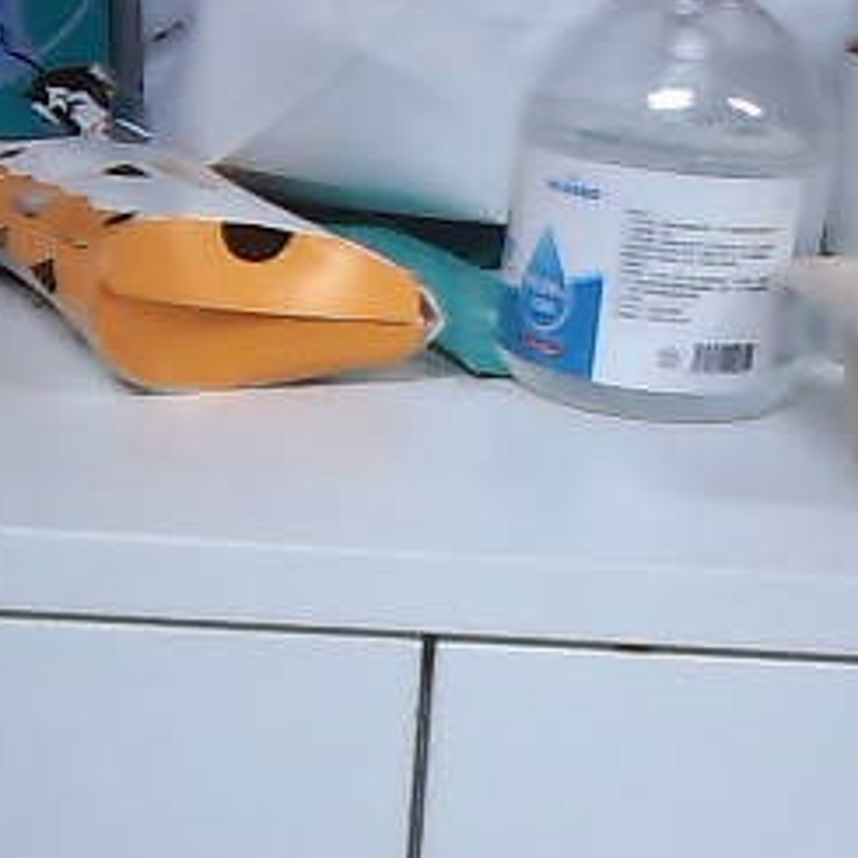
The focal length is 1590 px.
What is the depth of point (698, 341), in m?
0.40
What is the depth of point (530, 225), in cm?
41.5
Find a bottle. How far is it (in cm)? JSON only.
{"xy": [677, 127], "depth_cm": 39.3}
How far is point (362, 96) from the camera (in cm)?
50.6
